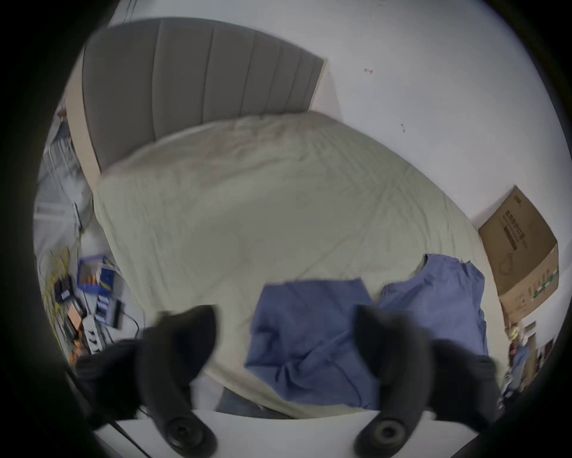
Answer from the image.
the shirt located at (308, 334) depth (centimetres): 16
camera-to-point (243, 188) distance (centimetres): 28
point (194, 185) z-depth (centimetres): 26
